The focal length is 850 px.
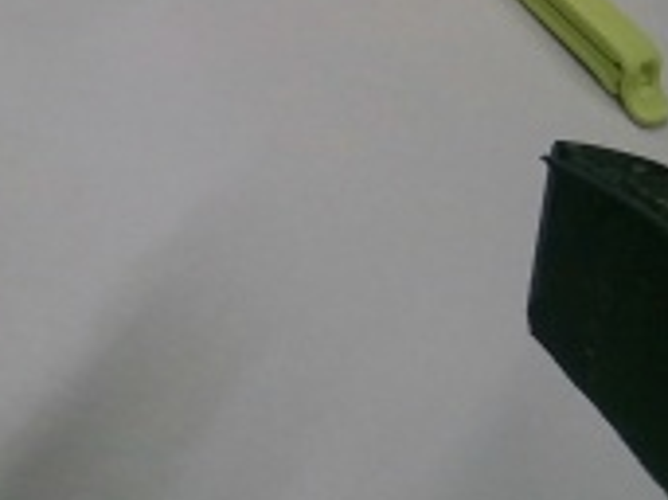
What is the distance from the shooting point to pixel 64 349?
0.477 ft

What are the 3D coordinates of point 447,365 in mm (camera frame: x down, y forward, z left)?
(22, 174, -21)

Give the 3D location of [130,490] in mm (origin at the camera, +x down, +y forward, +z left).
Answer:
(39, 138, 33)

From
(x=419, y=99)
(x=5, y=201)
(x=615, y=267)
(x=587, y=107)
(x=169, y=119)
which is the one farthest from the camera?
(x=587, y=107)

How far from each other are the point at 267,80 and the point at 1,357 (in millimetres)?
93

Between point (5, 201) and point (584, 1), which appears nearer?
point (5, 201)

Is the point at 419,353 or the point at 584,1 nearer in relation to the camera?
the point at 419,353

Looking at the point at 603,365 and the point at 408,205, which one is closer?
the point at 603,365

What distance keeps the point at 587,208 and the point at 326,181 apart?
9.4 cm

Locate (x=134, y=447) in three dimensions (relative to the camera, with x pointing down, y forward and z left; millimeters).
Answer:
(33, 142, 34)

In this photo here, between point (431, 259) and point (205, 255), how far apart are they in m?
0.050

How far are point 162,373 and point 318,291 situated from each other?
0.038 m

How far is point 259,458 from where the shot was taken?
149 millimetres

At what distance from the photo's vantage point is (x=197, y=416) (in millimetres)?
149

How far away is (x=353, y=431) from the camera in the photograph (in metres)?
0.159

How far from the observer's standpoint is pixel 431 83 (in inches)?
8.58

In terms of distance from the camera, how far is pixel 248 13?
0.209 metres

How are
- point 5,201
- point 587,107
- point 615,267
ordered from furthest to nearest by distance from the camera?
point 587,107, point 5,201, point 615,267

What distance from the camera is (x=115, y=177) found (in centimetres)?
16.9

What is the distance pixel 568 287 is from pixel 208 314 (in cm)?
7.6

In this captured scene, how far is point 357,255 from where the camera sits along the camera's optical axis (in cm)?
18.0

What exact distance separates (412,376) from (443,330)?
0.045 feet

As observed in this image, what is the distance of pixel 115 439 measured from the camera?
0.463ft
